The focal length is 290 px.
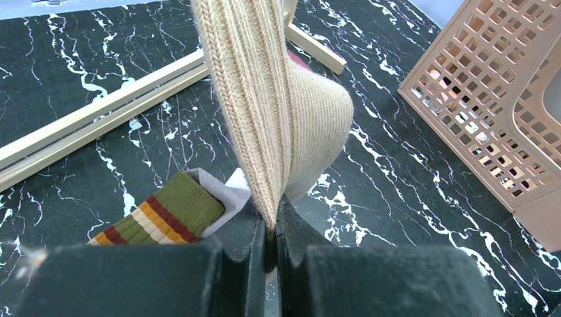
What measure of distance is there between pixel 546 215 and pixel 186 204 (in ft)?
1.50

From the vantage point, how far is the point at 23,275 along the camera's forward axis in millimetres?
260

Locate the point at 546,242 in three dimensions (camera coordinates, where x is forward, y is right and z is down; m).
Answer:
(0.383, 0.368, 0.111)

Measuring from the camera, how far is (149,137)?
1.181 feet

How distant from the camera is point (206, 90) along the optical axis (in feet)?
1.38

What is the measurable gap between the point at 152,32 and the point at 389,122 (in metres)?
0.41

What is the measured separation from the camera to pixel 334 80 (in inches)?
19.10

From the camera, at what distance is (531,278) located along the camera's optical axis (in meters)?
0.36

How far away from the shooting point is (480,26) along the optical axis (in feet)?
1.20

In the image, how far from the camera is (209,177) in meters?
0.31

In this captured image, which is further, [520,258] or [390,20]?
[390,20]

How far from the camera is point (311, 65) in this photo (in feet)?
1.62

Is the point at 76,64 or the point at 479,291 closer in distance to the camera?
the point at 479,291

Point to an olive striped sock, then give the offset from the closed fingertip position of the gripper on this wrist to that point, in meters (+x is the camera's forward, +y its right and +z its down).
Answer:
(165, 214), offset (0.141, -0.109, 0.037)

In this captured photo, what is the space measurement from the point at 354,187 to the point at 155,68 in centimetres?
33.5

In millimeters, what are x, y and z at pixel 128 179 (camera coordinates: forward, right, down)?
(326, -168, 21)
